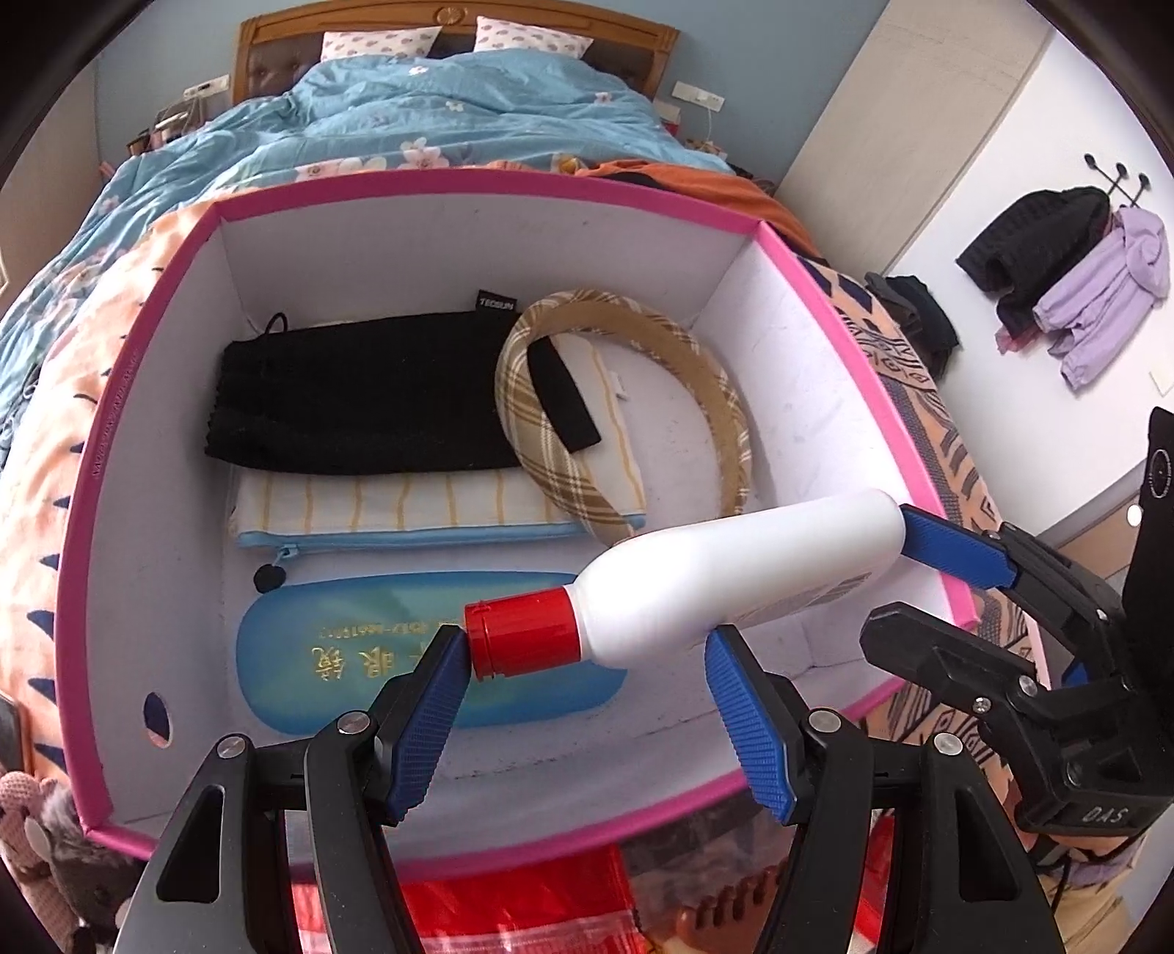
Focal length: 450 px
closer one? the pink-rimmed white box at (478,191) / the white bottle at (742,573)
The white bottle
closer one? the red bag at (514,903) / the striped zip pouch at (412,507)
The red bag
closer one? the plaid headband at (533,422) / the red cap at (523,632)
The red cap
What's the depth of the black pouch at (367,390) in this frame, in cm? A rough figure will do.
18 cm
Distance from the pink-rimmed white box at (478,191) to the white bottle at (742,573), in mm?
194 mm
